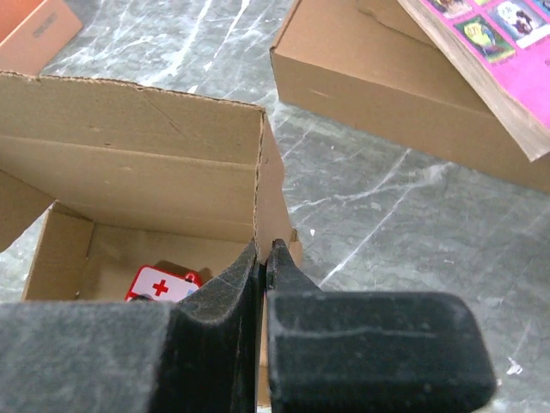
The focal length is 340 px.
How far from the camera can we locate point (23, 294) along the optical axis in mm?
229

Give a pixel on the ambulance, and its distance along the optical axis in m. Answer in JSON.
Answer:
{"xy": [159, 282], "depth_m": 0.250}

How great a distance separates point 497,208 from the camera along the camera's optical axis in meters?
0.256

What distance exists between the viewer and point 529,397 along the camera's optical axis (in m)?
0.220

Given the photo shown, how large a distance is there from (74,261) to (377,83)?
0.264 metres

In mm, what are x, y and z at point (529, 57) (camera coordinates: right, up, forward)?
(133, 79, 179)

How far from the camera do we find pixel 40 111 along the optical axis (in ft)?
0.409

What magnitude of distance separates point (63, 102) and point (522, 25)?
0.756 ft

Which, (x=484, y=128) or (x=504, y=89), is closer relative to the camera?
(x=504, y=89)

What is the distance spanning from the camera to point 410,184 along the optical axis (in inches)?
10.65

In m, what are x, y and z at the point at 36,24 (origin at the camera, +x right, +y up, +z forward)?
(-0.243, 0.178, 0.332)

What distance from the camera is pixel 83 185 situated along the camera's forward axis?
194 millimetres

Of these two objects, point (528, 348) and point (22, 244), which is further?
point (22, 244)

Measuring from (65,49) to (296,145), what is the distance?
28.2cm

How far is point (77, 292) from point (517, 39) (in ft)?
1.134

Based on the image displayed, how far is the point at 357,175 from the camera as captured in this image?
0.279 m

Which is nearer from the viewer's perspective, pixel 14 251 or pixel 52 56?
pixel 14 251

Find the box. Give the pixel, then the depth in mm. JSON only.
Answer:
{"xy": [137, 163], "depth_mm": 155}

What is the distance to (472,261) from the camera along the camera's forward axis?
24.8cm
